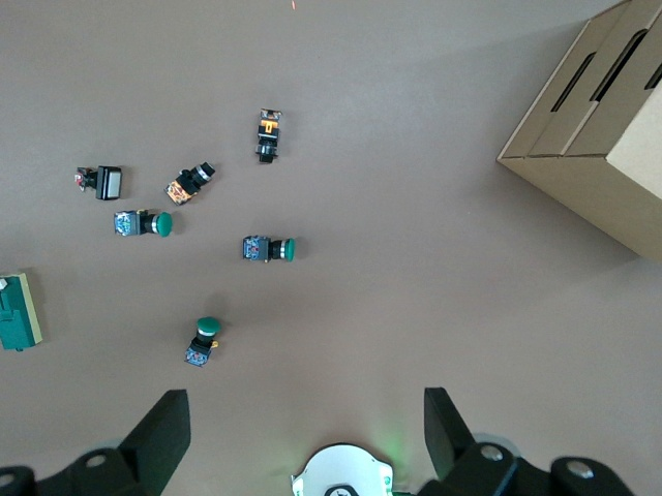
[request] So how far away from us is the spot at pixel (486, 237) in this picture? Roughly is fine. Reply in plain English.
[reply] I'd say 658 millimetres.
[request] So how far away from us is the spot at pixel (133, 90) in this picture? Roughly is fine. Reply in plain English.
[reply] I'd say 595 millimetres.
[request] So how far away from us is the spot at pixel (61, 397) in this picture? Roughly is fine. Reply in plain English.
[reply] I'd say 699 millimetres.
[request] So how far away from us is the spot at pixel (166, 250) in this picture? Roughly is fine. Reply in plain English.
[reply] I'd say 647 millimetres.
